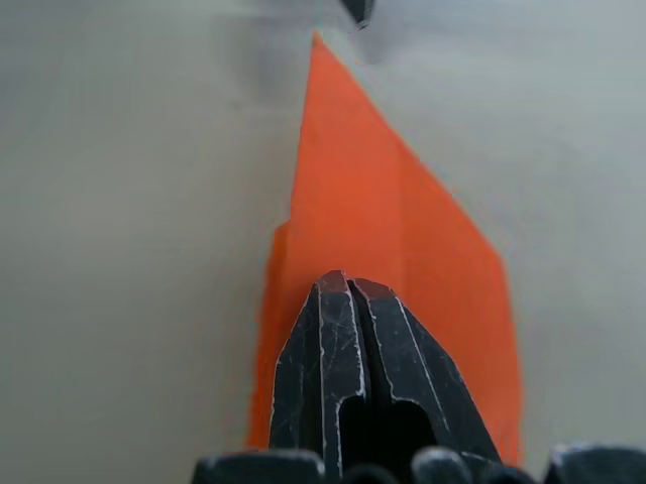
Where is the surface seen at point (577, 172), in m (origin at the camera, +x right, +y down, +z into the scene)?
(0.111, -0.029, 0.170)

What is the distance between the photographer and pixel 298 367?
6.3cm

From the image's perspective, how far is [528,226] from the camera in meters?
0.149

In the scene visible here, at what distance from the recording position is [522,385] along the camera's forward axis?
11.7 centimetres

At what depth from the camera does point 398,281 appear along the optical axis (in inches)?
4.56

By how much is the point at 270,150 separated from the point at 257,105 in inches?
1.03

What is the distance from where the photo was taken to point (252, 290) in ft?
0.395

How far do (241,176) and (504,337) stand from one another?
0.338ft

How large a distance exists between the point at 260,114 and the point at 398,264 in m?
0.086

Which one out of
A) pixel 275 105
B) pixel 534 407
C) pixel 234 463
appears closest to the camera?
pixel 234 463

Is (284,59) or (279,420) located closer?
(279,420)

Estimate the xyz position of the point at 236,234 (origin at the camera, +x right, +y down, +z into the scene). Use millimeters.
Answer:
(-29, -1, 131)

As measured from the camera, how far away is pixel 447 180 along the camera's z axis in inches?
6.03

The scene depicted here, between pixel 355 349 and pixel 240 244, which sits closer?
pixel 355 349

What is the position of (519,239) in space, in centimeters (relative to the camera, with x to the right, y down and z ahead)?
(7.2, 0.0, 14.5)

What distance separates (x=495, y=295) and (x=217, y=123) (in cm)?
12.1

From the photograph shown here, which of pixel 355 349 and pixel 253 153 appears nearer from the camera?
pixel 355 349

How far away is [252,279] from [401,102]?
0.347 feet

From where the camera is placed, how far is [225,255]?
12.7cm

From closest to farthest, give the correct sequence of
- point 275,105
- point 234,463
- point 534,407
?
1. point 234,463
2. point 534,407
3. point 275,105

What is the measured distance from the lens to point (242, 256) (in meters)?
0.127

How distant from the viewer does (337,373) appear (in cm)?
6.0
